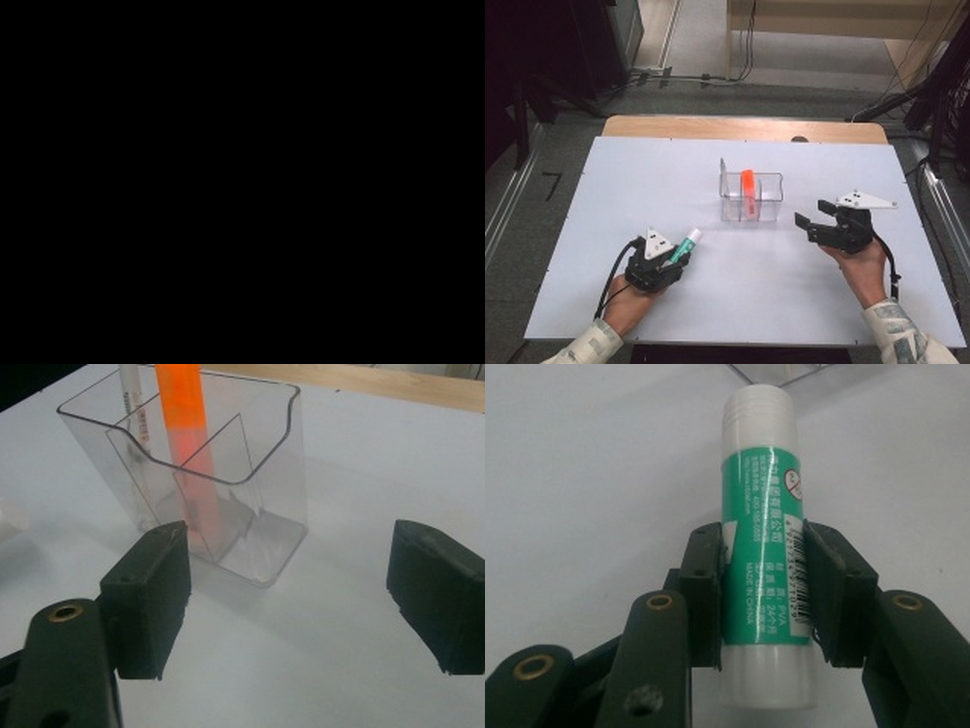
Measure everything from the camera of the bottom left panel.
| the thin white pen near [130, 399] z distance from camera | 21.7 cm |
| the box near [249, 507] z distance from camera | 15.5 cm |
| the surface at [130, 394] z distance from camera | 21.6 cm |
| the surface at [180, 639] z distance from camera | 19.9 cm |
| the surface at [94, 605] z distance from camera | 7.1 cm |
